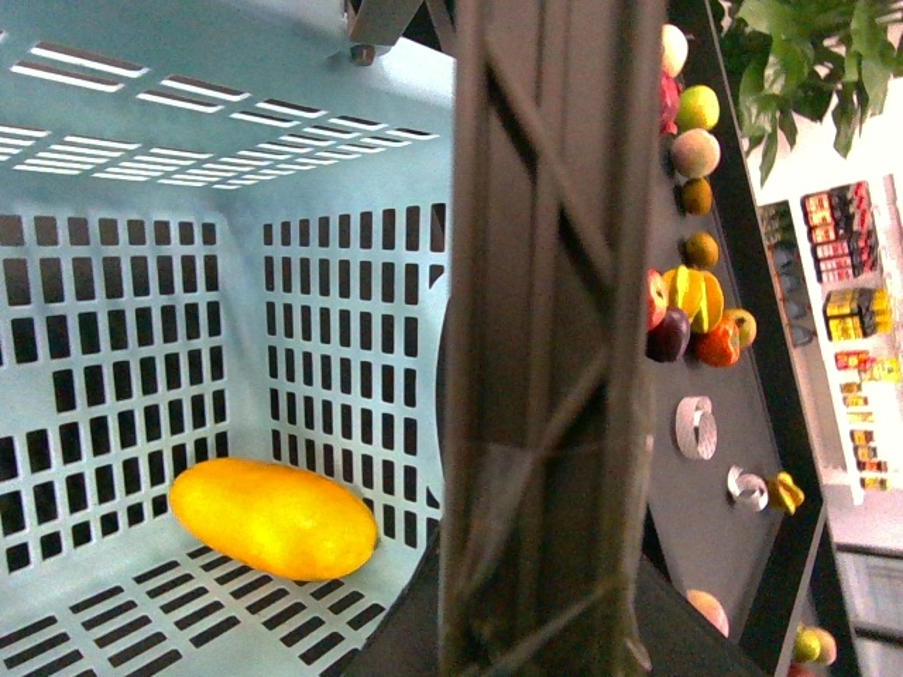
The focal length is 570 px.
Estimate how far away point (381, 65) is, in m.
0.173
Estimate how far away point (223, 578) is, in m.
0.313
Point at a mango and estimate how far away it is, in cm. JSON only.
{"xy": [275, 518], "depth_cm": 30.1}
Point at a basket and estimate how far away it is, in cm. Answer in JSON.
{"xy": [143, 325], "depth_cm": 31.6}
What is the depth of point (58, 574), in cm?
28.8
